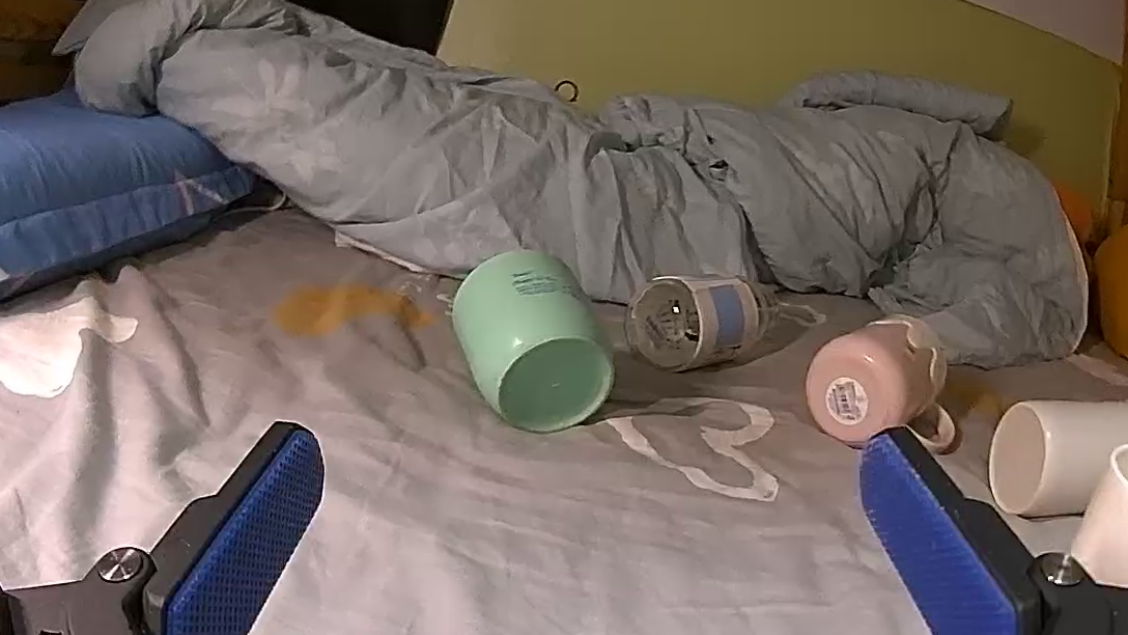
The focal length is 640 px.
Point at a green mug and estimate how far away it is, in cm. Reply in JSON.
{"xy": [534, 340], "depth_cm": 34.8}
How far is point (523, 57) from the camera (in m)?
1.055
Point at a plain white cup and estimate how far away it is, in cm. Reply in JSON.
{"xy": [1073, 449], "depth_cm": 28.5}
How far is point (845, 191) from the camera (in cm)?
76.3
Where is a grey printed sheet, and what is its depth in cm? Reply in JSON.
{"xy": [550, 600], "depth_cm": 21.3}
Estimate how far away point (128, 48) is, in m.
0.523
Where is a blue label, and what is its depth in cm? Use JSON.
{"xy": [732, 313], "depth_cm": 51.9}
